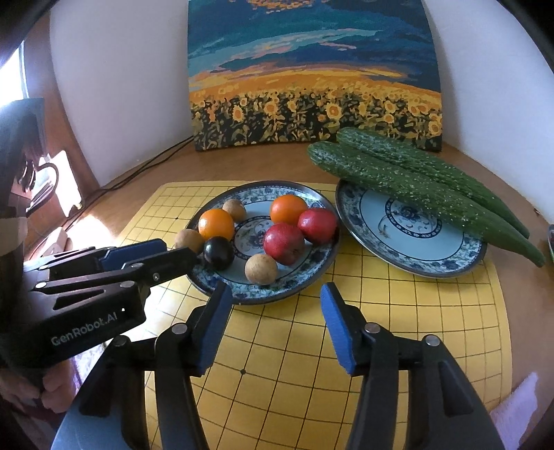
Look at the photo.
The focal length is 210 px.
**Question:** Which would a tape measure from the camera show a smaller reading for, the sunflower painting or the round tan speckled fruit near (260, 269)?
**Answer:** The round tan speckled fruit

**Question:** For the round tan speckled fruit near (260, 269) and the sunflower painting to be equally far from the camera by moving only the round tan speckled fruit near (260, 269), should the round tan speckled fruit near (260, 269) go away from the camera or toward the camera?
**Answer:** Away from the camera

